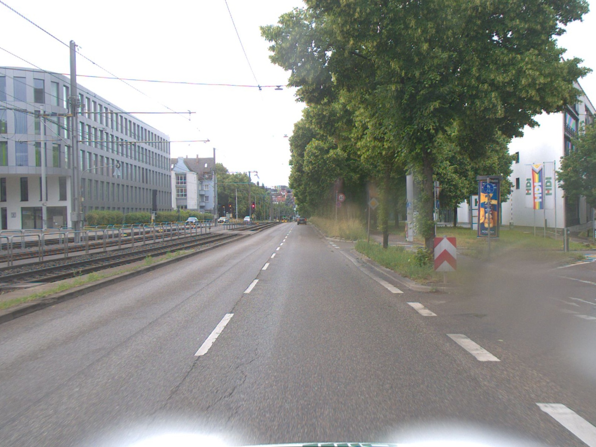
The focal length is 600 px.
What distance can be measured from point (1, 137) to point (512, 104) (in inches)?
2647

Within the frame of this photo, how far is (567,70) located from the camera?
16.1m

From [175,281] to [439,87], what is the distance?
7.98m

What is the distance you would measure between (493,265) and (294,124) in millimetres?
33494

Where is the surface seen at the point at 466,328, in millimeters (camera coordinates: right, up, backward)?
(2384, -1417, -8449)

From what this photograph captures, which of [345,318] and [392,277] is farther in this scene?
[392,277]

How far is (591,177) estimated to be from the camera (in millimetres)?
62363

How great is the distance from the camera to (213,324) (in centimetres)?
873

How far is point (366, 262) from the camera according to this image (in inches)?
844

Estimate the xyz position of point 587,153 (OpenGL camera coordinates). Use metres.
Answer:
(30.07, 6.92, -61.53)

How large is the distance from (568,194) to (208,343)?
65.7m

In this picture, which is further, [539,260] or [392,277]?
[539,260]

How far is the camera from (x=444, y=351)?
6974 mm

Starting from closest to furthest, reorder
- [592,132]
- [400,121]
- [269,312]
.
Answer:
[269,312], [400,121], [592,132]

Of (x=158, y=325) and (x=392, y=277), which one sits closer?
(x=158, y=325)

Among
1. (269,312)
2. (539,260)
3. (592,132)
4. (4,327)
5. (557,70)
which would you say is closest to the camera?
(4,327)

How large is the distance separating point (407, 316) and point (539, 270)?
935cm

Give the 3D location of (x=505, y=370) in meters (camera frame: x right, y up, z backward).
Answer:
(2.14, -1.44, -6.14)

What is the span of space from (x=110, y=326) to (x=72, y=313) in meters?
1.54

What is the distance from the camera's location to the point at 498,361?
6446mm

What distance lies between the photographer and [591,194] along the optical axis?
6191 centimetres

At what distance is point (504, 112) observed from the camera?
47.7 feet

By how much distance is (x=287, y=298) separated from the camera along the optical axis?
1150 cm
